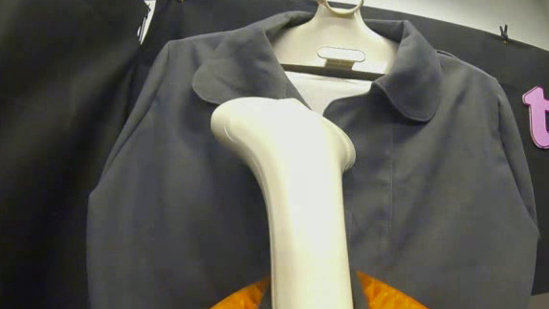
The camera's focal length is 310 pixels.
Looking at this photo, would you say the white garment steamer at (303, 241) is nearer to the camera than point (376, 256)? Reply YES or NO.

YES

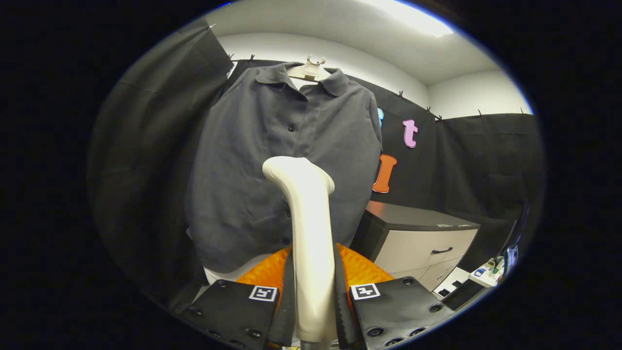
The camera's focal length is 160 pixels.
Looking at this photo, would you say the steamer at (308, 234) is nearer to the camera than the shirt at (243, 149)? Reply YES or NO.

YES

